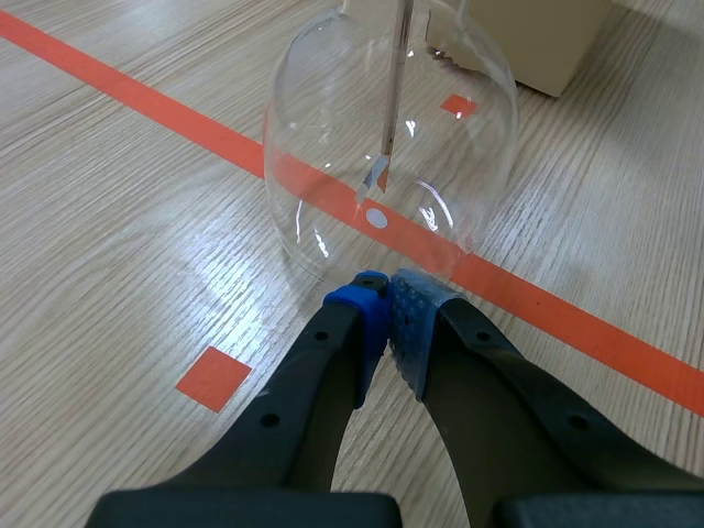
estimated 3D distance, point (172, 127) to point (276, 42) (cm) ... 10.5
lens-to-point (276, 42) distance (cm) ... 29.1
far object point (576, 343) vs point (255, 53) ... point (255, 53)
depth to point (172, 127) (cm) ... 23.8
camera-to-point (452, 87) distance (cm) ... 27.0
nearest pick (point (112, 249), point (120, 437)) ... point (120, 437)
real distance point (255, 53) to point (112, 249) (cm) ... 16.9
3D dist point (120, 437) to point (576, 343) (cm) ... 17.7
